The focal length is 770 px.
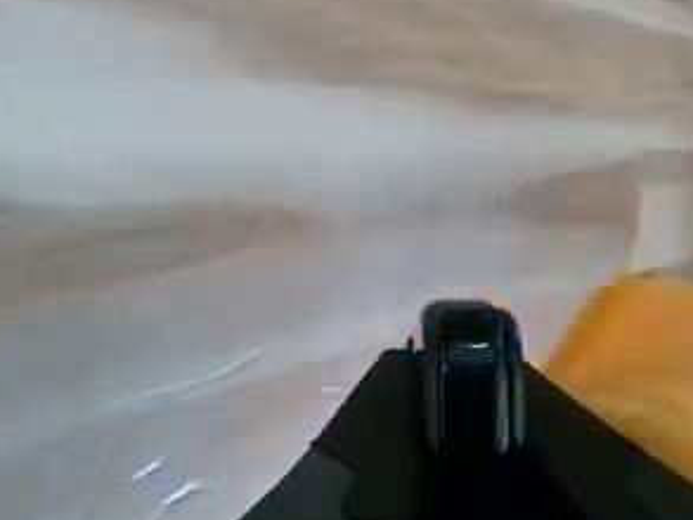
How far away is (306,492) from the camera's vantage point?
67 mm

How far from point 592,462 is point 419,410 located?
0.063 ft

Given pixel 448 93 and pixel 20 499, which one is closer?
pixel 20 499

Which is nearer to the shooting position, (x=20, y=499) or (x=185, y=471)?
(x=20, y=499)

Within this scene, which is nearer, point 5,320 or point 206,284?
point 5,320

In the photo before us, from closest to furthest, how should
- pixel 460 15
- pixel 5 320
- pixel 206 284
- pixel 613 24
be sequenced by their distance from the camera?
1. pixel 5 320
2. pixel 206 284
3. pixel 460 15
4. pixel 613 24

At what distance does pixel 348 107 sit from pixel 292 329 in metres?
0.05

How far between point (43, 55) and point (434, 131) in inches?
3.85

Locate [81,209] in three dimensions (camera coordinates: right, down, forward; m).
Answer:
(-0.043, -0.008, 0.128)

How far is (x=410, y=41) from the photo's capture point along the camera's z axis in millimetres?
179

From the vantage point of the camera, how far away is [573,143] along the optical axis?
0.24 metres

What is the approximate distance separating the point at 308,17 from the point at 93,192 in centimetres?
5.7

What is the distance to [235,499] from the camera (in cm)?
16.2

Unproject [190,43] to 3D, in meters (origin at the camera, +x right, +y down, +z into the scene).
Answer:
(-0.027, -0.038, 0.137)

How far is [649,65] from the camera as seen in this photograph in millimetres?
274

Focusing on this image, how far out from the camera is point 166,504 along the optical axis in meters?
0.15

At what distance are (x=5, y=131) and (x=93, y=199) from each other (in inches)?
0.69

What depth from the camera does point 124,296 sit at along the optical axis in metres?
0.14

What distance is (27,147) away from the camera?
0.394 ft

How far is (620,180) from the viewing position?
0.884ft

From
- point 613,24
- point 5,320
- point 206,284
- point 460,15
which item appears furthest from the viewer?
point 613,24

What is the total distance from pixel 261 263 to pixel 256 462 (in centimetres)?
4.3

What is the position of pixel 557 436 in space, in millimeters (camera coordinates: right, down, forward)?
(22, 18, 79)
